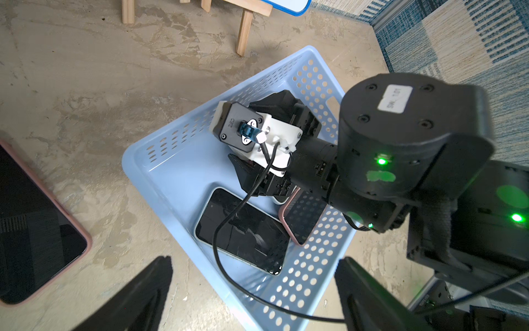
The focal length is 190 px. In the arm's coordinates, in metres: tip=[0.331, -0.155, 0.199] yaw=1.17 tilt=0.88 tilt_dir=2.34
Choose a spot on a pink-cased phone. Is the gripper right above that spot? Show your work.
Pink-cased phone: at (307, 205)
Spot straight below the gripper: (200, 242)
Error right in the picture ≈ 0.170 m
Error up in the picture ≈ 0.050 m
Picture right, in the arm's axes = (cos(yaw), sin(yaw)) = (cos(1.17), sin(1.17)) = (0.390, 0.921)
Picture up, in the arm's axes = (-sin(yaw), cos(yaw)) = (-0.921, 0.390)
Move = error right · picture right + error up · picture up = 0.170 · (0.390, 0.921) + 0.050 · (-0.921, 0.390) = (0.020, 0.176) m
Goal = tip + move = (0.331, -0.155) + (0.020, 0.176) = (0.351, 0.021) m
Distance to move = √(0.020² + 0.176²) = 0.177 m
Lined up (within 0.02 m)? 0.177 ≥ 0.02, so no
